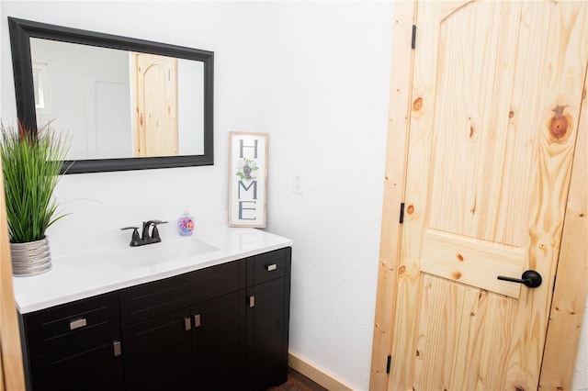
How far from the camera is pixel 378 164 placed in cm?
193

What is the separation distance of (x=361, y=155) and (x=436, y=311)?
0.81 meters

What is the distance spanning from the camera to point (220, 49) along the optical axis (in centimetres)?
231

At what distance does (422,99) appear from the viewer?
1.73 metres

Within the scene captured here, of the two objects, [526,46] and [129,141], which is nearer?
[526,46]

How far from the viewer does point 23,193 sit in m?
1.49

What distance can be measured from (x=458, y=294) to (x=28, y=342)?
1652 millimetres

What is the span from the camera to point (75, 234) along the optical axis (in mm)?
1870

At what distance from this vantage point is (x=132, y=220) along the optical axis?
2062 millimetres

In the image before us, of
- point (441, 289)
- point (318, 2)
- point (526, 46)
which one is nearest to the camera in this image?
point (526, 46)

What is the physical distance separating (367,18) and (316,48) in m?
0.33

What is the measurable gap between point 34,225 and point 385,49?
1.67 metres

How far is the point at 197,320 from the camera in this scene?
1.82 metres

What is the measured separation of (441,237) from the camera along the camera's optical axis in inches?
68.1

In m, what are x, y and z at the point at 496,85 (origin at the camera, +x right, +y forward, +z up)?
(0.78, 1.52, 0.42)

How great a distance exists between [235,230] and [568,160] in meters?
1.67

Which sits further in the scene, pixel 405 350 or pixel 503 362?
pixel 405 350

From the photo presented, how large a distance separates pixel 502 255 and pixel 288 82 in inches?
56.4

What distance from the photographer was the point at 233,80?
2406 millimetres

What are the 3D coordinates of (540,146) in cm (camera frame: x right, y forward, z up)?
(90, 144, 18)

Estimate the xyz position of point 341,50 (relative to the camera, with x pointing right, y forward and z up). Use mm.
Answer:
(241, 2018, 741)

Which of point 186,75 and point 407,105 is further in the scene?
point 186,75

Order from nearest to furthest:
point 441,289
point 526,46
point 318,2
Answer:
point 526,46 < point 441,289 < point 318,2
